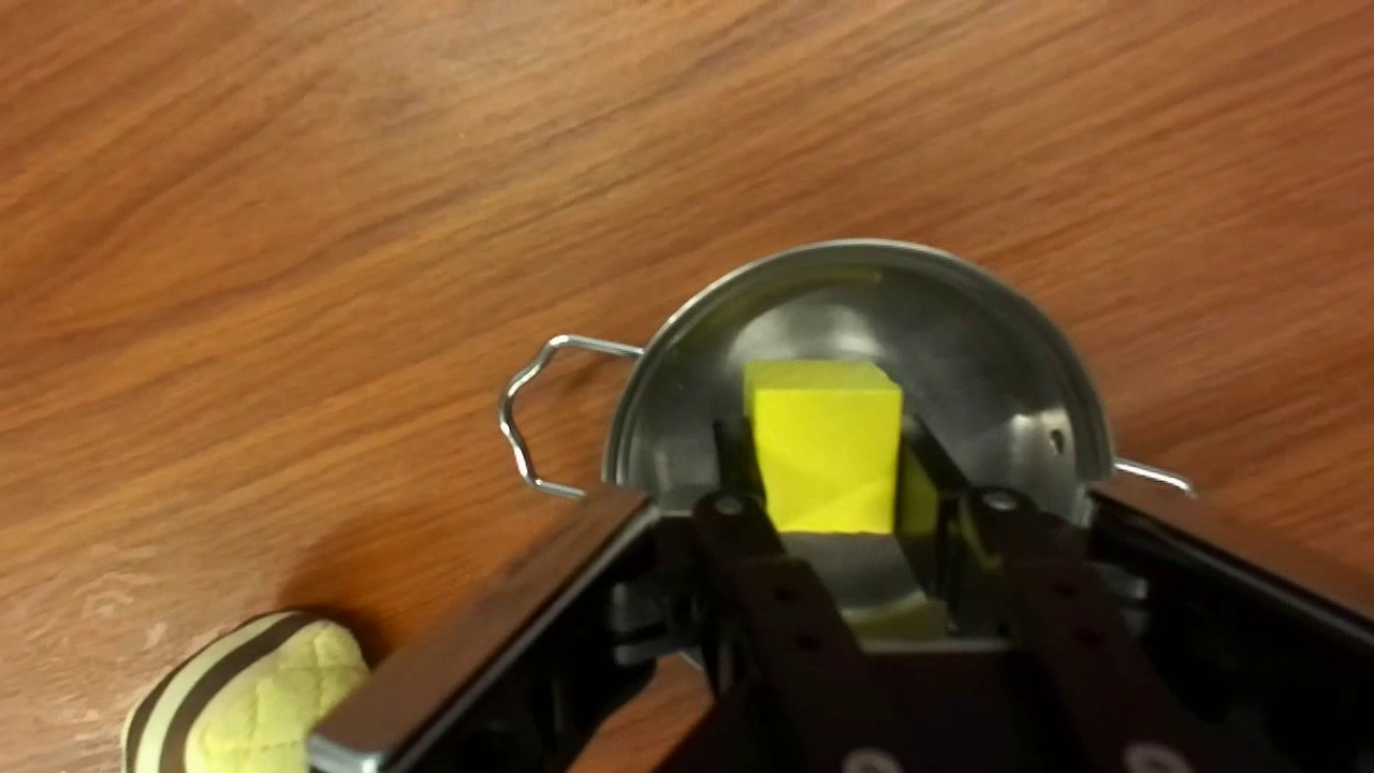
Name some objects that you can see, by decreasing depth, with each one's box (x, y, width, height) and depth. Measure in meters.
1. yellow oven mitt: [122, 611, 246, 162], 0.177 m
2. metal pot: [499, 239, 694, 285], 0.172 m

